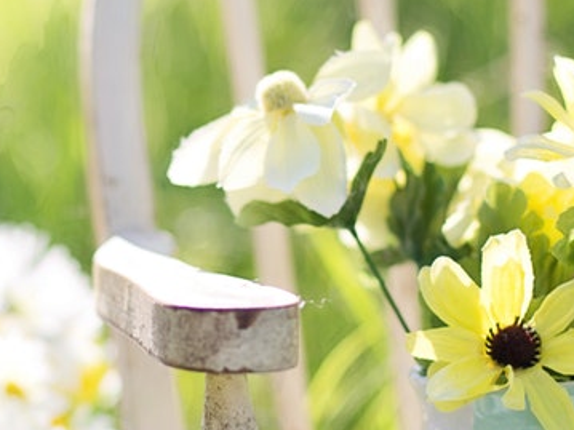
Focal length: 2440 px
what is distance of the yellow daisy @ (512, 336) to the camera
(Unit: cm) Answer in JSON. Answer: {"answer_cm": 92.9}
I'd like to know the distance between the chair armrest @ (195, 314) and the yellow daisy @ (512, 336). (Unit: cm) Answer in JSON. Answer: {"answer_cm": 12.1}
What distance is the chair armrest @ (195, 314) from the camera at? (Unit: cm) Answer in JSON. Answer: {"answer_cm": 91.9}
